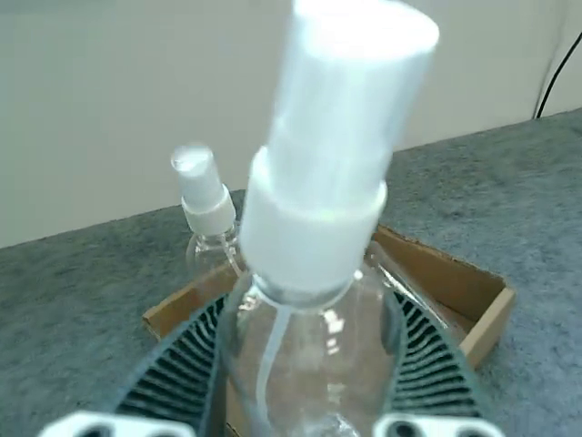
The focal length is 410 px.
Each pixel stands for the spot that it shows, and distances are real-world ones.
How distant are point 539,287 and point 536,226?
0.066 metres

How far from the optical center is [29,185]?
1.213ft

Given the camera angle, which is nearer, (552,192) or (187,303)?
(187,303)

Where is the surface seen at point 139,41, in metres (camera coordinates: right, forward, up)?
(-0.128, 0.326, 0.140)

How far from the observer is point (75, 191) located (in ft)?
1.254

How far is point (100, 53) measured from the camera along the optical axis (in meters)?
0.325

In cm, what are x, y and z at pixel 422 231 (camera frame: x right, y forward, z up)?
(9.8, 33.2, -1.0)

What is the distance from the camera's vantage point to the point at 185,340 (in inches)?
3.62

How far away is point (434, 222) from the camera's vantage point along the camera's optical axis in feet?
1.111

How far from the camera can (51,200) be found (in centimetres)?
38.2

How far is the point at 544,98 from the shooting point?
1.465ft

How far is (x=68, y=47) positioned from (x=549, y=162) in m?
0.424

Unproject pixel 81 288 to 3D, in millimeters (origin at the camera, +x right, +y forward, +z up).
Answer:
(-177, 331, -56)

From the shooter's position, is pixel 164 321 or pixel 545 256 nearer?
pixel 164 321

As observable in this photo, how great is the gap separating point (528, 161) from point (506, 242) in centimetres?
12.7

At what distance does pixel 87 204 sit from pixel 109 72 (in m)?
0.129

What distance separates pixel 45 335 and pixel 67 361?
0.124ft

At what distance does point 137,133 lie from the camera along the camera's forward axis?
1.202ft

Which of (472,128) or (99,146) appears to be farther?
(472,128)

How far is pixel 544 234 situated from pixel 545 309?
0.250 ft

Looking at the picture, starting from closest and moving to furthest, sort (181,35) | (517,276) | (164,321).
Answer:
(164,321), (517,276), (181,35)

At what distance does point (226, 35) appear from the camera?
338 mm

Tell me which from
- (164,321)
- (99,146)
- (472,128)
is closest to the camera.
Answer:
(164,321)
